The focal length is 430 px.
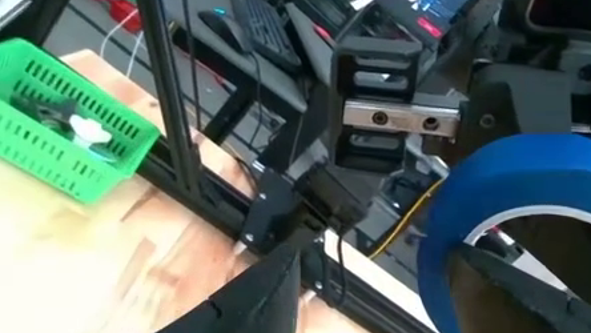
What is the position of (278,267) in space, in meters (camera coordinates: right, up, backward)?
(-0.003, -0.021, -0.090)

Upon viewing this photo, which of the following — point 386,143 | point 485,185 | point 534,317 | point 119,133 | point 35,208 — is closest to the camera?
point 534,317

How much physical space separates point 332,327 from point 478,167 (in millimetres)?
474

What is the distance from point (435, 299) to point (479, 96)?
67mm

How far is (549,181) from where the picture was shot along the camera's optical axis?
9.2 centimetres

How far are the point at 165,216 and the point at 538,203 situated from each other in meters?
0.44

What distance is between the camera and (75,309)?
336mm

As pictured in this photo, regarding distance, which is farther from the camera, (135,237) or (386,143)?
(135,237)

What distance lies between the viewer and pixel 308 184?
0.49 metres

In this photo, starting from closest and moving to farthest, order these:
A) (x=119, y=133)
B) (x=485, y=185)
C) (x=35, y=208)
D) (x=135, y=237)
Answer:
1. (x=485, y=185)
2. (x=35, y=208)
3. (x=135, y=237)
4. (x=119, y=133)

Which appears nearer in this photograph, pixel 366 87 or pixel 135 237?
pixel 366 87

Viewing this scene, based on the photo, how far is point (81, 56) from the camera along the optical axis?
62.2 centimetres

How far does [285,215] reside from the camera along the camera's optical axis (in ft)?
1.73

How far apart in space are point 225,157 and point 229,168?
0.03 m

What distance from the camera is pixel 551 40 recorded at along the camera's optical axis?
150mm

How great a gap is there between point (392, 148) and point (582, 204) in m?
0.09

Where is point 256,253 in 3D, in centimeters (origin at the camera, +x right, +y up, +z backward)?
(-4.6, -10.6, -52.8)

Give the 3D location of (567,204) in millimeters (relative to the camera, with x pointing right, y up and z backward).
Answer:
(61, -8, -91)

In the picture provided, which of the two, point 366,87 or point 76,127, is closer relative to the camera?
point 366,87

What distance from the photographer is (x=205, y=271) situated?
1.508ft

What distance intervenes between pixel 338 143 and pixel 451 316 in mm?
89

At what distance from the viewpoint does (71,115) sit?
45.6 centimetres

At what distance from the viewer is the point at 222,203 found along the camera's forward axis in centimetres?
54.2
